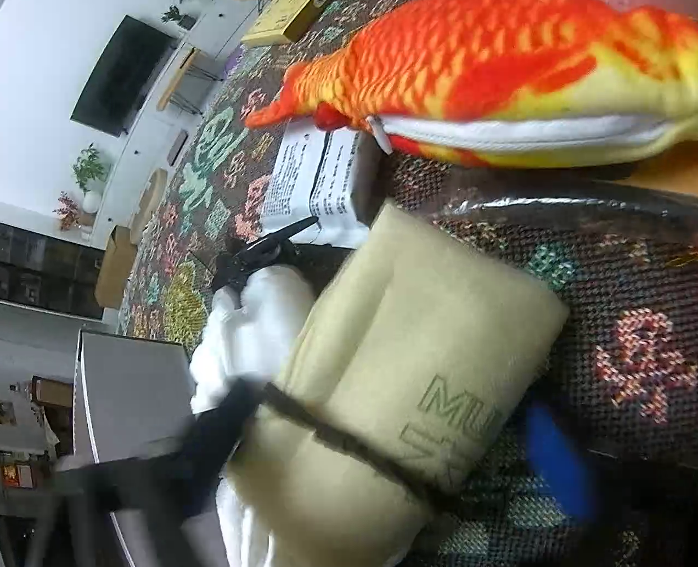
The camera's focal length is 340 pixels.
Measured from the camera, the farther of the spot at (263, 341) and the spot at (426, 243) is the spot at (263, 341).
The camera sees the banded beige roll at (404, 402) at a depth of 0.09 m.
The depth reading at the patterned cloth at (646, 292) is 0.09 m.
